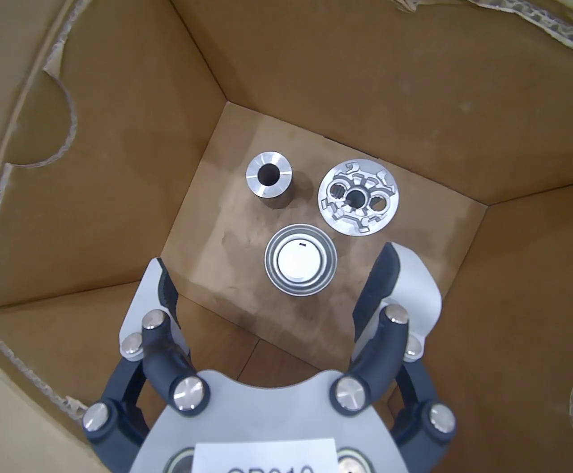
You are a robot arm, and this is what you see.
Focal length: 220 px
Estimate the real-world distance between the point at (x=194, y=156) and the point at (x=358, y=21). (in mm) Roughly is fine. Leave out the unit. 188
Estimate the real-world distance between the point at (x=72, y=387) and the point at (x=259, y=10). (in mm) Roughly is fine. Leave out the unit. 227
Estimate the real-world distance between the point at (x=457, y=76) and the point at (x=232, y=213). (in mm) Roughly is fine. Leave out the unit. 205
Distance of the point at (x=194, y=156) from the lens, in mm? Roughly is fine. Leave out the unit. 230
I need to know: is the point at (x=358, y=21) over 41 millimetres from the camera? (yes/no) Yes
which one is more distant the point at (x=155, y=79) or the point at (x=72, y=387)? point at (x=155, y=79)
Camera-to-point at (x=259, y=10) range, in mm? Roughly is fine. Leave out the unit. 114
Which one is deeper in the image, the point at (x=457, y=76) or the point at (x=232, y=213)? point at (x=232, y=213)
